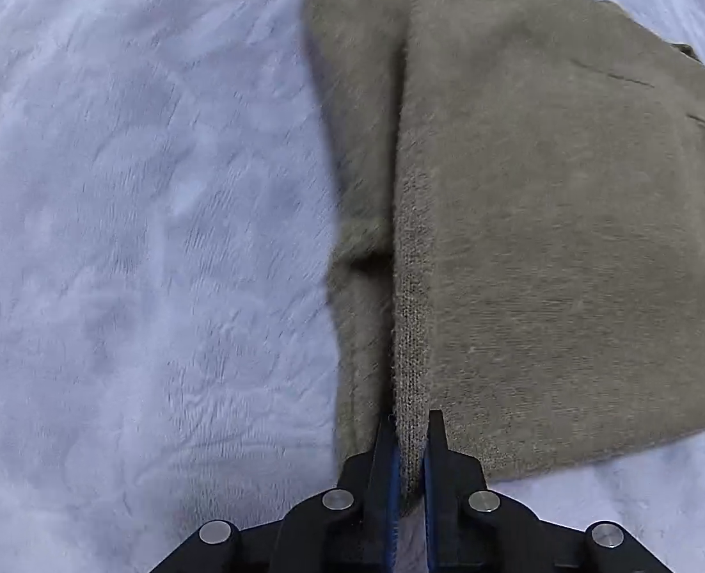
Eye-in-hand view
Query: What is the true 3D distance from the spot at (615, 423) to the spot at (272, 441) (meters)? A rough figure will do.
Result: Best guess: 0.14 meters.
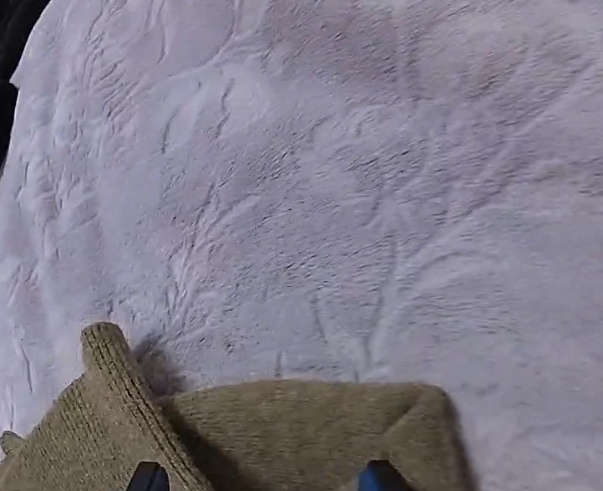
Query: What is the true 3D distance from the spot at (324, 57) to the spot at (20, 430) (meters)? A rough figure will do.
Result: Best guess: 0.26 meters.
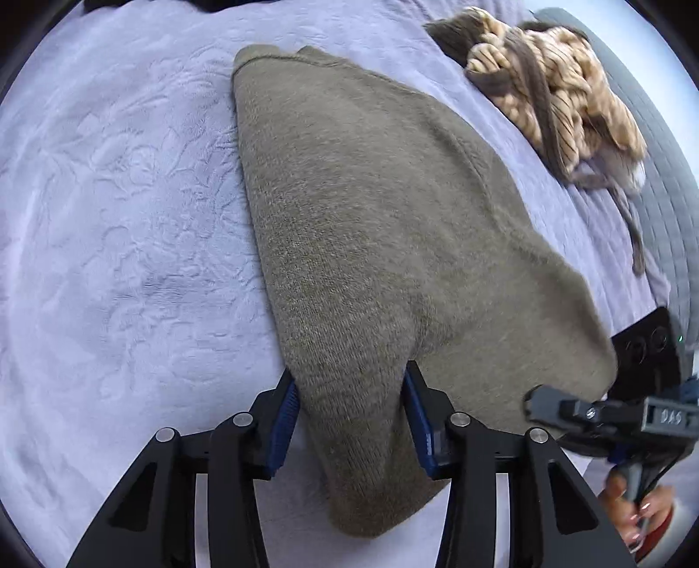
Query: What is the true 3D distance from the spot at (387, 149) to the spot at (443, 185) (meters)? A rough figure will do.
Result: Best guess: 0.05 meters.
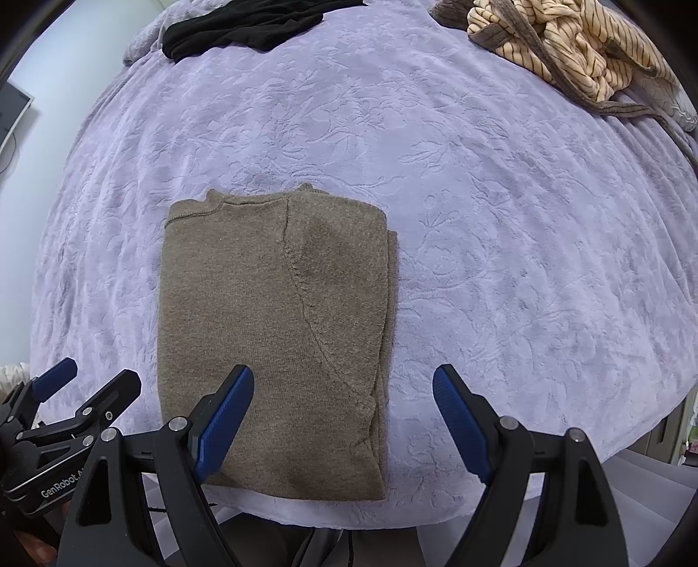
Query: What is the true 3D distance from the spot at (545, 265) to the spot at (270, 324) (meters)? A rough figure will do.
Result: Best guess: 0.29 meters.
